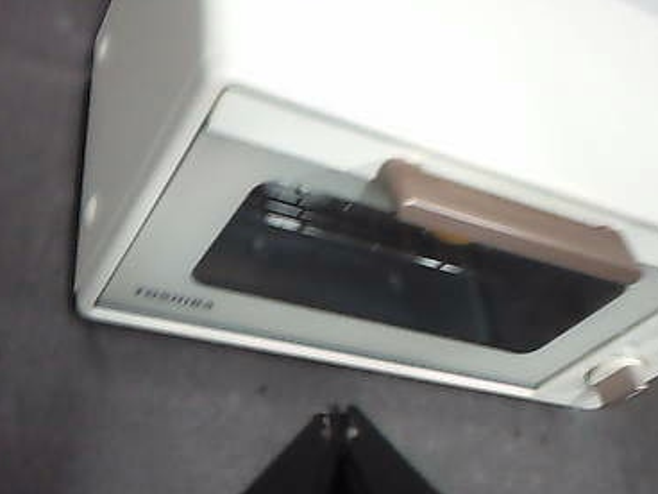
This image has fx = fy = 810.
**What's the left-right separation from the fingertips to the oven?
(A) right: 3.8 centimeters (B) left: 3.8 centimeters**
(A)

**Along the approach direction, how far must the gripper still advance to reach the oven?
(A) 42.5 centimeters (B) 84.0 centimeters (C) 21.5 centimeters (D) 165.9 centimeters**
(C)

